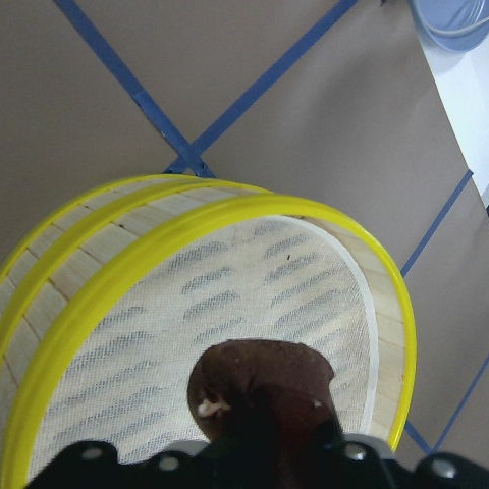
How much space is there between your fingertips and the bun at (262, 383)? 0.032 m
